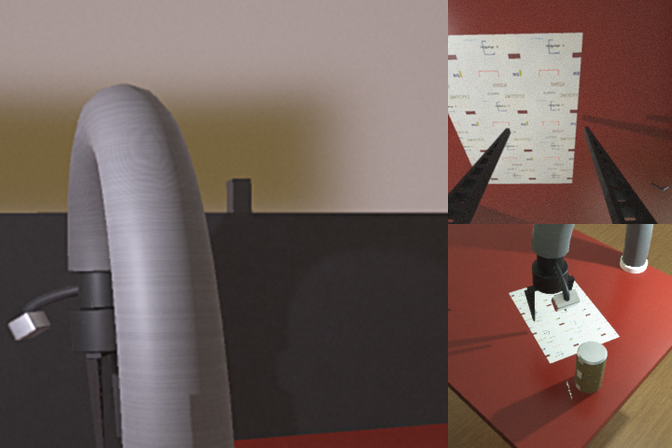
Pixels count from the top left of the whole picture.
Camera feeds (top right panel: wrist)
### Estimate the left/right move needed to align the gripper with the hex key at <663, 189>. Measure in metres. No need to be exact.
0.26 metres to the right.

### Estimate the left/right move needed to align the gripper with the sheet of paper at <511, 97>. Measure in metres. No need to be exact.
0.06 metres to the left.

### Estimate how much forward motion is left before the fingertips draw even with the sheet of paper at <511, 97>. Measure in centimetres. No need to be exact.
Around 7 centimetres forward.

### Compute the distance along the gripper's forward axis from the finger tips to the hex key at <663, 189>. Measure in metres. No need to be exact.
Approximately 0.07 metres.

